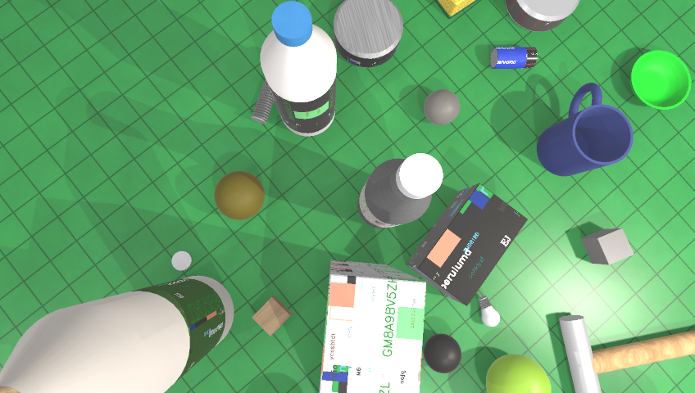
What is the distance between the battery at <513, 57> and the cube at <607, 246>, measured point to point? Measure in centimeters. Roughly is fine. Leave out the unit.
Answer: 25
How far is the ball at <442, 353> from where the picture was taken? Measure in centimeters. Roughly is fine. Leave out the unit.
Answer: 46
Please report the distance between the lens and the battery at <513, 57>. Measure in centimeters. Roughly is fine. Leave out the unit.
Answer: 52
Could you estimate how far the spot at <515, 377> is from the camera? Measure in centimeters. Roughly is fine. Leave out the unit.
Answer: 44
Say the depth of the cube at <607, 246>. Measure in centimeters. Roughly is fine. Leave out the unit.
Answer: 49
